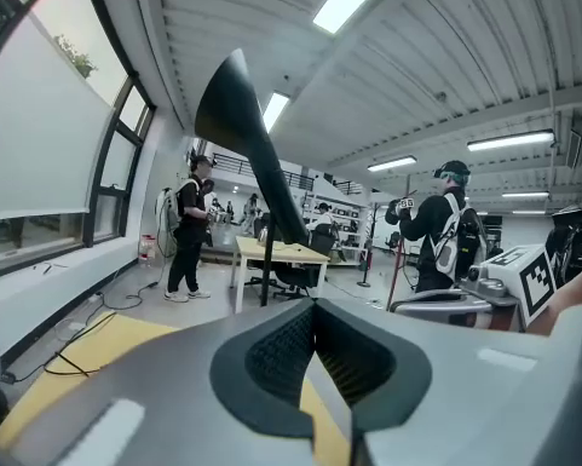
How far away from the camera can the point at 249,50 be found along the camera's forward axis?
4.763 feet

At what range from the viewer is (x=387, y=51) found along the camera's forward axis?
1.114 meters

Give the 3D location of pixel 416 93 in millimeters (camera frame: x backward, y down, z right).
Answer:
(-1536, -1694, 1520)

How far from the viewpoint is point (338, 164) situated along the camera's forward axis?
4.268 m

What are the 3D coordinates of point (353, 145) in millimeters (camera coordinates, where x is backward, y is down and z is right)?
(-3424, -1836, 1310)

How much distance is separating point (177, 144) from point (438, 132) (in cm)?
488.4

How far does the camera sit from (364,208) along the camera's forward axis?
444.5 centimetres

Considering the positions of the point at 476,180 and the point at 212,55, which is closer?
the point at 212,55

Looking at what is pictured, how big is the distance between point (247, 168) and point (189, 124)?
7.729 feet

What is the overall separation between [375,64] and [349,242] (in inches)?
159.46

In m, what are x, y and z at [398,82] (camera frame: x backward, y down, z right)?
(-1.475, -1.735, 1.222)

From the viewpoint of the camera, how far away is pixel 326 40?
3.884 ft

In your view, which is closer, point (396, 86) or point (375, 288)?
point (396, 86)

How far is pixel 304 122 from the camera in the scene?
2924 mm

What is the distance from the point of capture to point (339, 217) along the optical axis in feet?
14.767

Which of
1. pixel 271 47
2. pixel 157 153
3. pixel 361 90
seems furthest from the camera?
pixel 157 153

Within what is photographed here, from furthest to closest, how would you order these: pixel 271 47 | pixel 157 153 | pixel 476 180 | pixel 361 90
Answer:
pixel 476 180 > pixel 157 153 > pixel 361 90 > pixel 271 47

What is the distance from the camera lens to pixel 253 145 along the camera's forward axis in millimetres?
241

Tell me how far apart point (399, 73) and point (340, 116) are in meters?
1.245

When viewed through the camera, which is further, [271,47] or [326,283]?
[326,283]

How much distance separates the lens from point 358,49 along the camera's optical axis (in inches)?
47.10

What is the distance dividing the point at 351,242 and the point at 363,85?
12.439 feet

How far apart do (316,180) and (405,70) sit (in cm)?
378.2
